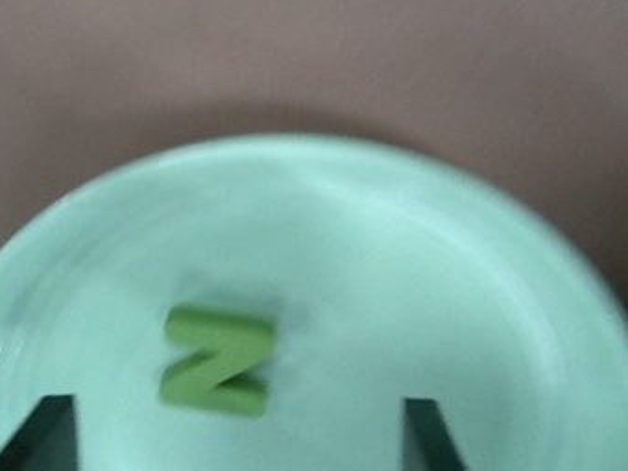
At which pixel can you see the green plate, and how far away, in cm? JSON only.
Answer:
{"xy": [519, 340], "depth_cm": 20.6}

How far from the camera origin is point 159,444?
22.3cm

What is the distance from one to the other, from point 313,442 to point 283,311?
46mm

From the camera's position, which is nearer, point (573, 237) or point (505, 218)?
point (505, 218)

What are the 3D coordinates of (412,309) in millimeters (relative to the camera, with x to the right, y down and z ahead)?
(27, 20, 205)

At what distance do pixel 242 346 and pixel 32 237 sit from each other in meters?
0.064

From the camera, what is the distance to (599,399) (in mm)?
200

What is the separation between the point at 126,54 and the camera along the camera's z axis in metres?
0.181

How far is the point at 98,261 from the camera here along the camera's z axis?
0.639ft

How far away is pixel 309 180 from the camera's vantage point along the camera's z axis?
18.4cm

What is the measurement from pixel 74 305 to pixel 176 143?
0.055 m

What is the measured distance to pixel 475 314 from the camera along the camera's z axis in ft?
0.670

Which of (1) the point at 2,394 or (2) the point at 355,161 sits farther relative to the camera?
(1) the point at 2,394

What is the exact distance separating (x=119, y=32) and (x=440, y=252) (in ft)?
0.337

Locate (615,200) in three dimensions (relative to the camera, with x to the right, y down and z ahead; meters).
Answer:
(0.082, -0.010, 0.198)

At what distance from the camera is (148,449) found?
8.82 inches

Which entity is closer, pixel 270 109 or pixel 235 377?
pixel 270 109

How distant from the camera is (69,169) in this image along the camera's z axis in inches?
7.61
